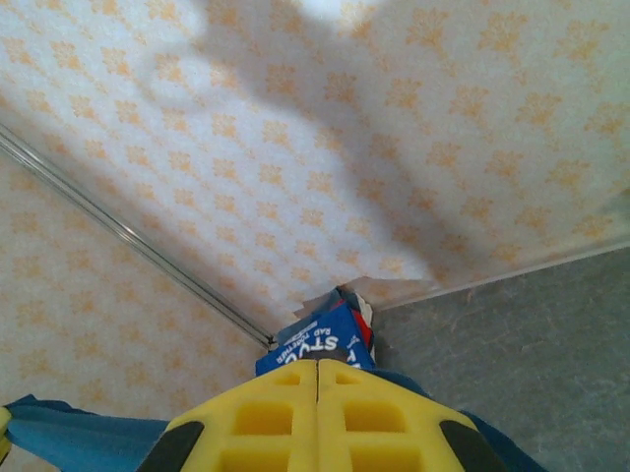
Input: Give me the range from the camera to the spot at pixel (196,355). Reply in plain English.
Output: The spot at pixel (196,355) sits about 969 millimeters away.
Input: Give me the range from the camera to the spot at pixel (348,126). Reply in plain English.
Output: The spot at pixel (348,126) sits about 621 millimeters away.
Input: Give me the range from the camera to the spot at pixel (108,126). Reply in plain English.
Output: The spot at pixel (108,126) sits about 731 millimeters away.
